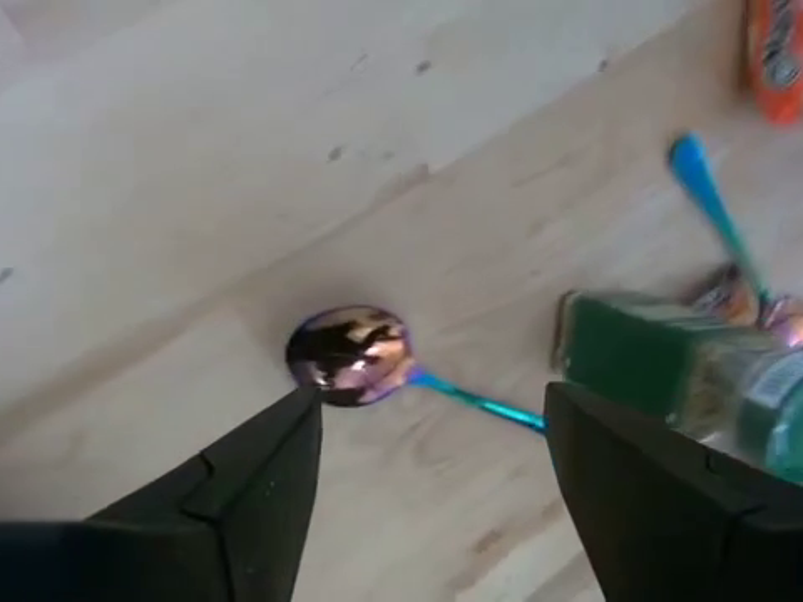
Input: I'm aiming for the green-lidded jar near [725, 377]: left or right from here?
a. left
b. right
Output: b
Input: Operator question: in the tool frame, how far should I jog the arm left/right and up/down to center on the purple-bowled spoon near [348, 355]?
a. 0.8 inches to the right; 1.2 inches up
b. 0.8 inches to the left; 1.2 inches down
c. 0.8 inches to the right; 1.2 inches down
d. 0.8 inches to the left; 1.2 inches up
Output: b
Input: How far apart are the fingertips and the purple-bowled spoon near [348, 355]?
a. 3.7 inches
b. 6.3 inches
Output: a
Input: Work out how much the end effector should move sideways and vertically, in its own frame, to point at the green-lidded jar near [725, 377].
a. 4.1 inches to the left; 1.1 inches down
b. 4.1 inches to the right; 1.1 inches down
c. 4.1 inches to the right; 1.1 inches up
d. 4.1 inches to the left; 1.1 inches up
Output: b
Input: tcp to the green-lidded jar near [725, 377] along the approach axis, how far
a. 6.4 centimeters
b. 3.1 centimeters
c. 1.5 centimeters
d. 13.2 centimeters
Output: a
